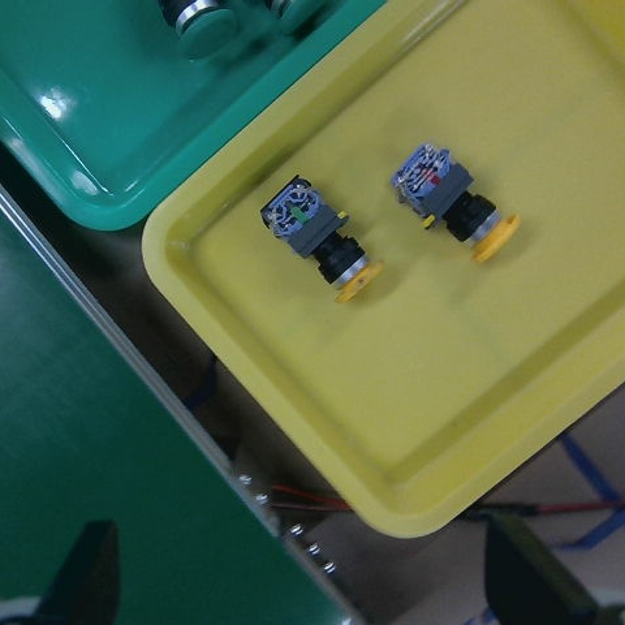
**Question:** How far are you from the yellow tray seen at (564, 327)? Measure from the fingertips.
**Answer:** Around 29 cm to the yellow tray seen at (564, 327).

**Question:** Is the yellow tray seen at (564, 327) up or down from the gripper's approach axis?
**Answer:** For pointing at the yellow tray seen at (564, 327), the required vertical shift in the gripper's own frame is up.

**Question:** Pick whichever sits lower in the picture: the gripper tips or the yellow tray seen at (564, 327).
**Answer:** In the picture, the gripper tips appear lower than the yellow tray seen at (564, 327).

